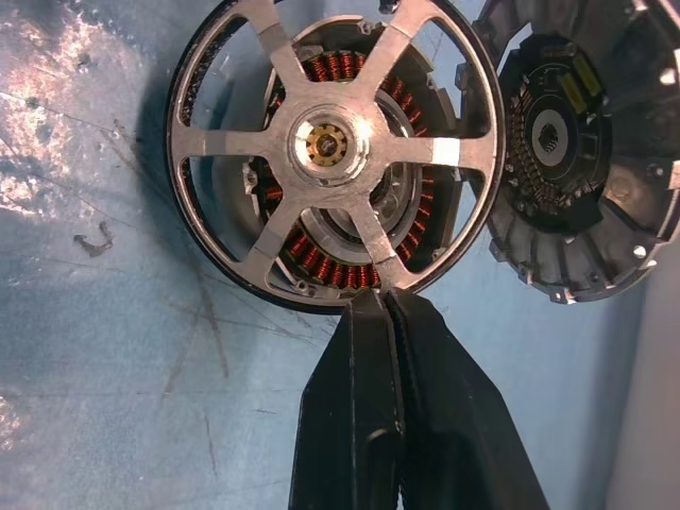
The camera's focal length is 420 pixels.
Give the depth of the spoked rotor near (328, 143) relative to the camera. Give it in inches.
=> 4.0 in from the camera.
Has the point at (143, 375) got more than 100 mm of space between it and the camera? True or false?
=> true
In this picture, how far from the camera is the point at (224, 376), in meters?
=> 0.160 m from the camera.
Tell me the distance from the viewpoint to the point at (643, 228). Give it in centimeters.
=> It's roughly 9.9 cm from the lens.
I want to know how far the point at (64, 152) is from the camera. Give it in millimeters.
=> 118 mm.
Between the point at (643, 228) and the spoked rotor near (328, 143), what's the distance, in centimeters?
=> Around 7.7 cm, point to point.
